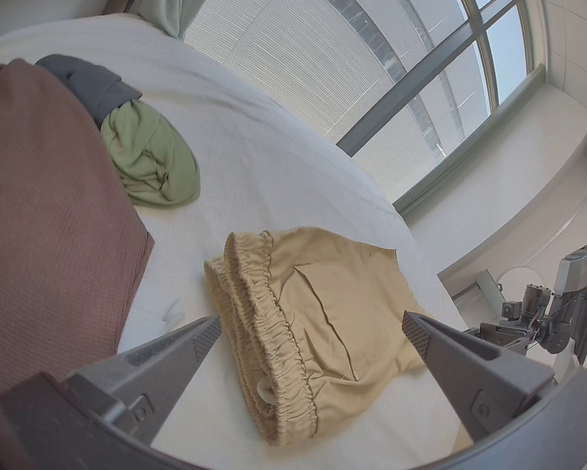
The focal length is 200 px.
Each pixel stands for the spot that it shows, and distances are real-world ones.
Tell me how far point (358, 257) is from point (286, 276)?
0.226 metres

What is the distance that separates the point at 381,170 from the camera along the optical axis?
1.666 m

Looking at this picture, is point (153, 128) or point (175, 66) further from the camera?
point (175, 66)

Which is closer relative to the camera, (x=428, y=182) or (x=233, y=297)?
(x=233, y=297)

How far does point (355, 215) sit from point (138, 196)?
0.491 m

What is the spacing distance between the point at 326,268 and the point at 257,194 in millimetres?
143

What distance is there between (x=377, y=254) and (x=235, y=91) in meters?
0.640

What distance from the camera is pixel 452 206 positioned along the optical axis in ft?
5.178

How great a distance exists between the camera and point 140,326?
0.324ft

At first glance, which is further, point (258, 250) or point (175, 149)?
point (175, 149)

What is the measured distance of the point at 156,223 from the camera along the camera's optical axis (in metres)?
0.157

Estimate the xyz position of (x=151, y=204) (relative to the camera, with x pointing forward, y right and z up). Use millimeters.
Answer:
(157, -132, 26)

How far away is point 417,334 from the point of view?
0.249 ft

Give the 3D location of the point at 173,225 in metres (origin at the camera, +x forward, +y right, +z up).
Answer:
(0.168, -0.113, 0.008)

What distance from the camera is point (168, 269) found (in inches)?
5.67

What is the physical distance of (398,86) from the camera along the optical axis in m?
1.062

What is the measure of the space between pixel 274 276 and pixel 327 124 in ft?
4.749

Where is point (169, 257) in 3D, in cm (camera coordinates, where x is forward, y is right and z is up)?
(15.0, -10.4, -2.0)

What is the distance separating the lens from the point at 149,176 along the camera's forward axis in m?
0.155

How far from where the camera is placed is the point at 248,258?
135 millimetres

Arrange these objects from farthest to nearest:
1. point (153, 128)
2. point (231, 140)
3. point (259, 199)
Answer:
point (231, 140) → point (259, 199) → point (153, 128)

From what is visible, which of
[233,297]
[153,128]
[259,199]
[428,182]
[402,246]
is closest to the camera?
[233,297]

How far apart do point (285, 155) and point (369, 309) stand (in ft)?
1.248
